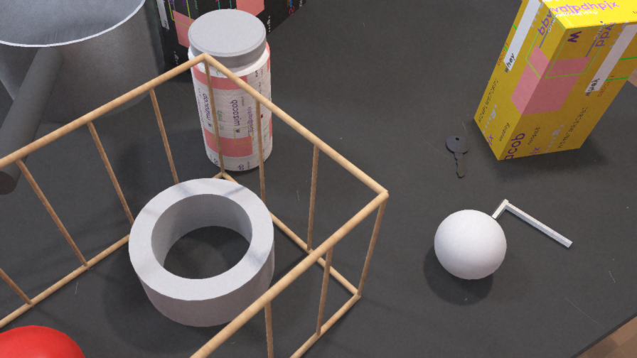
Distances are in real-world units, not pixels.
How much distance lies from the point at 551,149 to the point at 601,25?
155 millimetres

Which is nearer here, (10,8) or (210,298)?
(210,298)

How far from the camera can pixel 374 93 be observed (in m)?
0.563

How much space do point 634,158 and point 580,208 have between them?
103 millimetres

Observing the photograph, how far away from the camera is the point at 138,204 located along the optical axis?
45.6cm

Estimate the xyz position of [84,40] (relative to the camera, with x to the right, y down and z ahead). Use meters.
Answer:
(-0.207, -0.122, 0.446)

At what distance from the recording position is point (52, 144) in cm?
49.3

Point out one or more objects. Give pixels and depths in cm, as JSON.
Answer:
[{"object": "hex key", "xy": [530, 221], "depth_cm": 46.1}, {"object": "ball", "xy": [470, 244], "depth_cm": 38.8}, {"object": "jar", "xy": [232, 104], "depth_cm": 40.9}]

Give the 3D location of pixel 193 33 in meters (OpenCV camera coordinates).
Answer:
(-0.096, -0.112, 0.387)

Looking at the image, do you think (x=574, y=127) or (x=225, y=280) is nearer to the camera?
(x=225, y=280)

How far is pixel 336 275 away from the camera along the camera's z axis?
0.416 metres

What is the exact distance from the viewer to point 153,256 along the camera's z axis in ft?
1.216

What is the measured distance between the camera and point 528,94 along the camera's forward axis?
1.460 feet

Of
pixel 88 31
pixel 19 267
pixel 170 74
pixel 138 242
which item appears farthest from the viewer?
pixel 88 31

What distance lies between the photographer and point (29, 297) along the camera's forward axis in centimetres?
39.7

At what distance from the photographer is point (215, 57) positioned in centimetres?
37.6

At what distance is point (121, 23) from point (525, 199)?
0.412 metres

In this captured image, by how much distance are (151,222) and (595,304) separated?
36.7 centimetres
